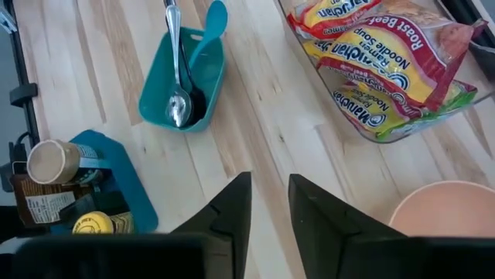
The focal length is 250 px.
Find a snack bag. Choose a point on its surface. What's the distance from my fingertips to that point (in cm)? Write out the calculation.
Where the fingertips would meet: pixel (271, 183), depth: about 10.9 cm
Snack bag: pixel (401, 50), depth: about 25.3 cm
Ahead = object depth - fingertip depth = 25.3 - 10.9 = 14.4 cm
Right of the fingertips: about 14.6 cm
Down from the fingertips: about -10.9 cm
Distance = sqrt(ahead^2 + right^2 + down^2) = sqrt(14.4^2 + 14.6^2 + (-10.9)^2) = 23.2 cm
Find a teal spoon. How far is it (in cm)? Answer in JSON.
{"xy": [217, 15], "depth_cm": 34.9}
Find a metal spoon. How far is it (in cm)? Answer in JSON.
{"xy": [179, 105], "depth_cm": 39.9}
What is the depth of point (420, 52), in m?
0.243
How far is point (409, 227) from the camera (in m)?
0.312
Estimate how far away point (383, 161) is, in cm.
36.1
